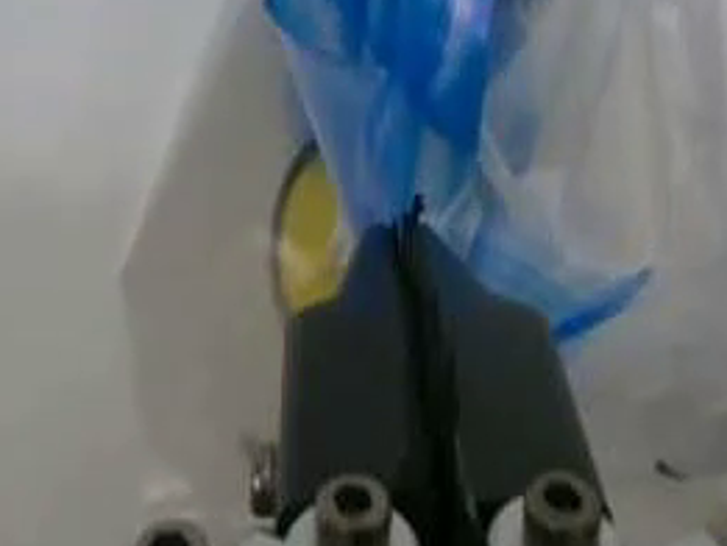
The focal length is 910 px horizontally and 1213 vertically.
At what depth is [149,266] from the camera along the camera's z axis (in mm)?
424

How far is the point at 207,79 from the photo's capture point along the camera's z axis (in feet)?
1.307

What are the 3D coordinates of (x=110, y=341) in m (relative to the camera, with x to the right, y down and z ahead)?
(-0.123, 0.025, 0.435)

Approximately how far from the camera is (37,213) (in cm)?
39.7

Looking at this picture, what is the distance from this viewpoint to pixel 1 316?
407 millimetres

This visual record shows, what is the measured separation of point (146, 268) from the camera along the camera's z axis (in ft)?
1.395

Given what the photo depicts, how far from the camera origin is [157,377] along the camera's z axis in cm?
44.4

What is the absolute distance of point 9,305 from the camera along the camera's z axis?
407 millimetres

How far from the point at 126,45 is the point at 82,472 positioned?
17.0 cm

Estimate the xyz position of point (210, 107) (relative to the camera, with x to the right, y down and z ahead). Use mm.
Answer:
(-68, -55, 401)

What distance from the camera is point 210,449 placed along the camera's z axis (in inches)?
17.66

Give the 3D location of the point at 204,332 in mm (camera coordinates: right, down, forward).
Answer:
(-76, 22, 431)

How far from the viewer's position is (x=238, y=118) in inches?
15.77
